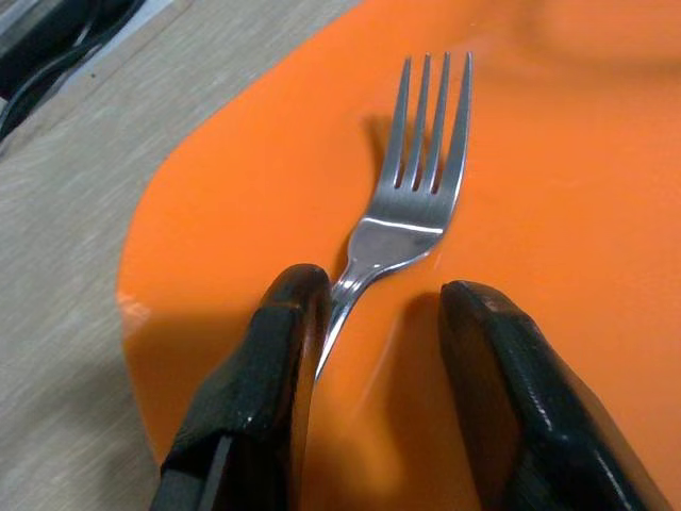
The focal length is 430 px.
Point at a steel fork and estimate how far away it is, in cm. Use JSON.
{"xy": [410, 203], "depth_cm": 12.3}
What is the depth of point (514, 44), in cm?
14.4
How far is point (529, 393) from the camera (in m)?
0.063
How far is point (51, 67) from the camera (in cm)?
31.2
